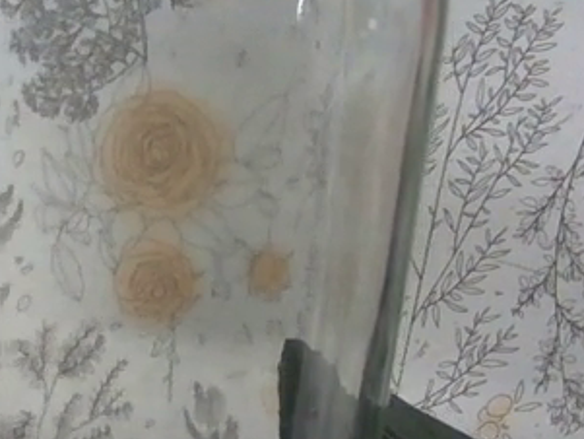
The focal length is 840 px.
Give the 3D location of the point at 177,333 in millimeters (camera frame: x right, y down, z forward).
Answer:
(-38, 38, 276)

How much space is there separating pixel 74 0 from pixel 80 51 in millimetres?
14

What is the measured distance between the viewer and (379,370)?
0.300 meters

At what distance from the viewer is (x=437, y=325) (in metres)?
0.302

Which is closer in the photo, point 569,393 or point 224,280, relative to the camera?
point 224,280

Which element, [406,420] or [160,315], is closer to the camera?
[406,420]

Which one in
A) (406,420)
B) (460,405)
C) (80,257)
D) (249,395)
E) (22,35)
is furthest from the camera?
(460,405)

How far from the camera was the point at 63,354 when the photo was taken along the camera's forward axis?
10.49 inches

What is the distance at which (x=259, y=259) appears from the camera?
0.902 ft

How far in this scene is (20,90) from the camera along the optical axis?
0.242m

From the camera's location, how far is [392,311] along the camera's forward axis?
0.973 ft

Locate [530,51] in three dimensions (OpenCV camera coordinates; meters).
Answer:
(0.073, -0.052, 0.283)

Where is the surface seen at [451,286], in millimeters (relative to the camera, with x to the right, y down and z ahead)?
(52, 23, 299)

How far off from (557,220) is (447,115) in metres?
0.055

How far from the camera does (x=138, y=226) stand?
0.262 metres

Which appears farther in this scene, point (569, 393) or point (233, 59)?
point (569, 393)

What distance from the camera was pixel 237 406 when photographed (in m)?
0.288

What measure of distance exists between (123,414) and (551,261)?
155 millimetres

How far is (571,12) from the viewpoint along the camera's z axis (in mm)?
283

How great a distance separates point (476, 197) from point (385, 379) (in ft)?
0.227

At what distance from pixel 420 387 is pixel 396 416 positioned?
207 mm

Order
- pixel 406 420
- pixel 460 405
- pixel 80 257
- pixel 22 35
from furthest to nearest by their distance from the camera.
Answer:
pixel 460 405
pixel 80 257
pixel 22 35
pixel 406 420
